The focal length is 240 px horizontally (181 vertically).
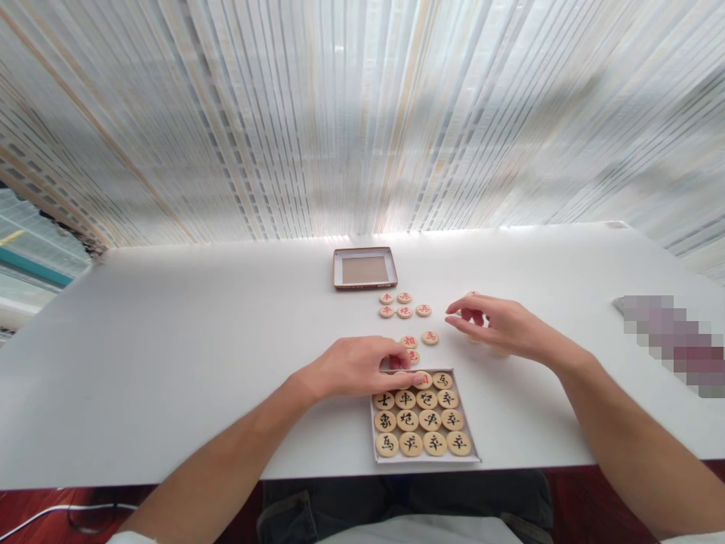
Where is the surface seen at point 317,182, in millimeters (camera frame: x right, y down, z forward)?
(-81, -211, 416)

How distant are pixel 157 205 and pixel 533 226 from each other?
82.4 centimetres

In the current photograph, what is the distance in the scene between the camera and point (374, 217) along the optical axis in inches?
20.09

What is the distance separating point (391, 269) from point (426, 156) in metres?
0.259

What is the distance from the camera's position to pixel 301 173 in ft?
1.281

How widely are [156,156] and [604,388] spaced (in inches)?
27.63

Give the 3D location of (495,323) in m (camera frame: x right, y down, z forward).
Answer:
(0.165, 0.084, 0.293)

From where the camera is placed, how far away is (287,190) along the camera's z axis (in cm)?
42.7

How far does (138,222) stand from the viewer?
0.508 meters

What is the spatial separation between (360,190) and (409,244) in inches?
8.32

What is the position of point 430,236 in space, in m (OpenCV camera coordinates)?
(0.165, -0.115, 0.568)

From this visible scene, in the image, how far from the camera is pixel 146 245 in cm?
57.2

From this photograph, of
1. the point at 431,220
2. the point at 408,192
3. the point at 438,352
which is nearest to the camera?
the point at 438,352

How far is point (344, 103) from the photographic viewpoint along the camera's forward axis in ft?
0.987

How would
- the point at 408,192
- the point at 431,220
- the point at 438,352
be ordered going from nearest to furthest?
1. the point at 438,352
2. the point at 408,192
3. the point at 431,220

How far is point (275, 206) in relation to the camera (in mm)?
465

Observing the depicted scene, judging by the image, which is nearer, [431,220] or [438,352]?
[438,352]

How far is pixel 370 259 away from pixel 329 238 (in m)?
0.127

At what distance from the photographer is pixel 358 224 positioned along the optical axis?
532 millimetres

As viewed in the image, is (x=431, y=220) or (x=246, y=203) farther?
(x=431, y=220)

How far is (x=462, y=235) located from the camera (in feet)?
1.871

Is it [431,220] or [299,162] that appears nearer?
[299,162]

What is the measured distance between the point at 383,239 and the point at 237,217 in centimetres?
32.8
